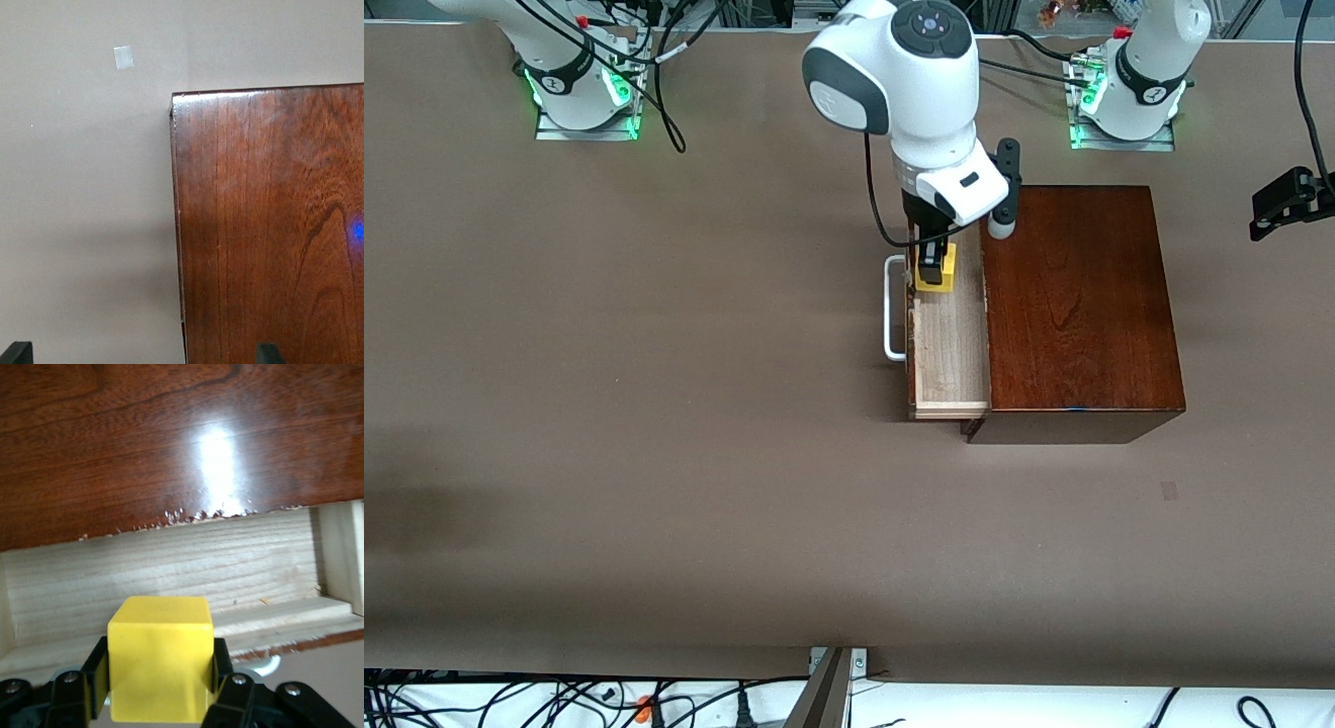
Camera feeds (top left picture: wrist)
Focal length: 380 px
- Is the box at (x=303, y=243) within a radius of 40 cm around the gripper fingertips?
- yes
